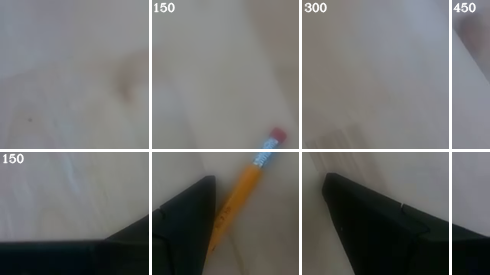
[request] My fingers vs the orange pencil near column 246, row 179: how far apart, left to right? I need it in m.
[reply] 0.010 metres left
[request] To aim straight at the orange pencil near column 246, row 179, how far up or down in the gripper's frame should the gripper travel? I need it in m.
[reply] 0.020 metres up
